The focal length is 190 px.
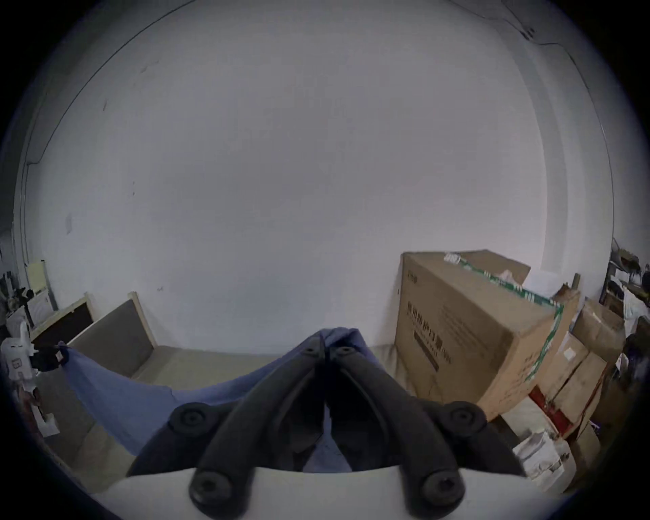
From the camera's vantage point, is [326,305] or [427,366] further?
[326,305]

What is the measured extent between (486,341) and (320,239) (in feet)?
2.172

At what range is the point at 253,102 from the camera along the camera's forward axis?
58.4 centimetres

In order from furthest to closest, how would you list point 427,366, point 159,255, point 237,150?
1. point 159,255
2. point 237,150
3. point 427,366

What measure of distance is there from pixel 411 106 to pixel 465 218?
57.8cm

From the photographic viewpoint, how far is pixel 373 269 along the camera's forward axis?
32.41 inches

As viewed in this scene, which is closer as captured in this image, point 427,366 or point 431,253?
point 427,366

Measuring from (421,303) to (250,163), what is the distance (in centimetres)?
86.7

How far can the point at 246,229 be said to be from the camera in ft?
2.452

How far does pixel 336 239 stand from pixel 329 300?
27.7 cm

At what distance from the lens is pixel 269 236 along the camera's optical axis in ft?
2.494

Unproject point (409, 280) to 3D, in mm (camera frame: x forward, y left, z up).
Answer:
(773, -364, -87)

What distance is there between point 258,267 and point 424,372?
0.805m

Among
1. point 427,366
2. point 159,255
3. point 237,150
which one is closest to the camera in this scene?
point 427,366

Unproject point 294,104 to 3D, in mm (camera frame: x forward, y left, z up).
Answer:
(600, 122, 625)

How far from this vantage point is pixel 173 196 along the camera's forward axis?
0.679 meters

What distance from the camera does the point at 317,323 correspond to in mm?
880

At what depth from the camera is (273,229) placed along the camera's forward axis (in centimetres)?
75.3

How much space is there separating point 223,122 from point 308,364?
921mm

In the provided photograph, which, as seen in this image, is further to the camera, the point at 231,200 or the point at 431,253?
the point at 431,253

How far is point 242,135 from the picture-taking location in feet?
2.066

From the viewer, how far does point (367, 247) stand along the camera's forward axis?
793mm

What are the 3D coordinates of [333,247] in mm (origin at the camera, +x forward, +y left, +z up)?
(787, -38, 53)
